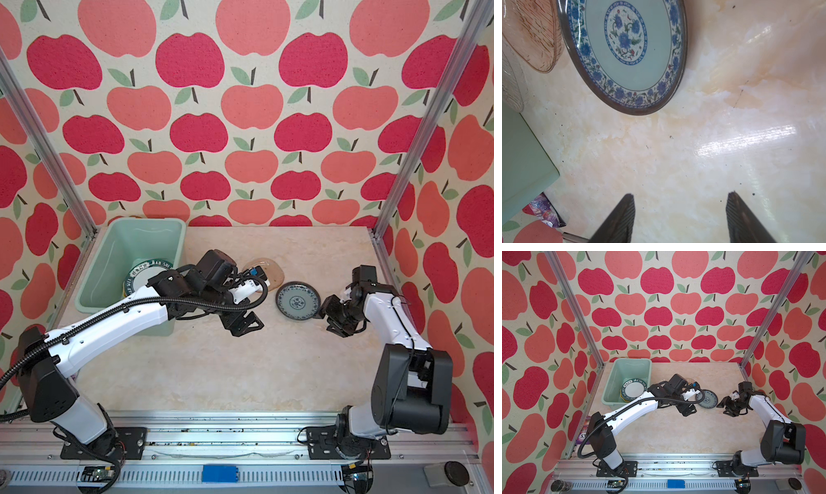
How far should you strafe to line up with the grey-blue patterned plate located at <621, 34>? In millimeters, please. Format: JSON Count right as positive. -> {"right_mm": -55}
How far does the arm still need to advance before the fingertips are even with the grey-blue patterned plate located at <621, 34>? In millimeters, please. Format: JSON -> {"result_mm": 119}
